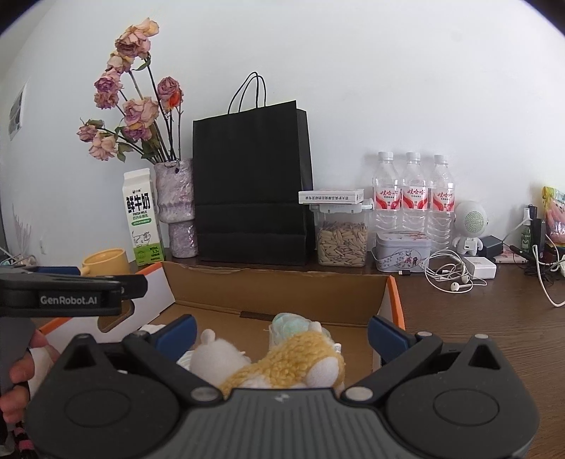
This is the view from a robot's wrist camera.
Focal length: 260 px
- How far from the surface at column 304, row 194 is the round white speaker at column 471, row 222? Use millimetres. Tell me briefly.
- I get 360 millimetres.
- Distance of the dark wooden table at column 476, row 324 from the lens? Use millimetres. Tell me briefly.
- It's 268 millimetres away.
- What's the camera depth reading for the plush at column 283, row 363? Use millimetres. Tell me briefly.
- The depth is 106 millimetres.
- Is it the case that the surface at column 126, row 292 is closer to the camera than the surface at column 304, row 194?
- Yes.
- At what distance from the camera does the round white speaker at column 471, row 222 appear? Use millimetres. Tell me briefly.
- Estimated at 446 millimetres.
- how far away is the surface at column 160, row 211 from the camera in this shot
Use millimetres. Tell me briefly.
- 578 millimetres, roughly.
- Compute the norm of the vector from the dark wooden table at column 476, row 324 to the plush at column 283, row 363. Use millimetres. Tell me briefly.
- Roughly 306 millimetres in a straight line.
